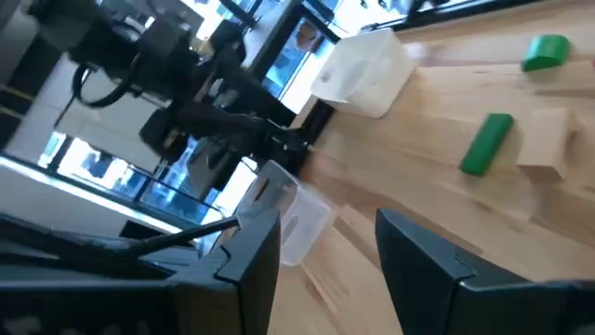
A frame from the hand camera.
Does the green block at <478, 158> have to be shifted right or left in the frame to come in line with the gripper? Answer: left
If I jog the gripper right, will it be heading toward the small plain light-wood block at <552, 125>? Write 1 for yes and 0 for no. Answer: 1
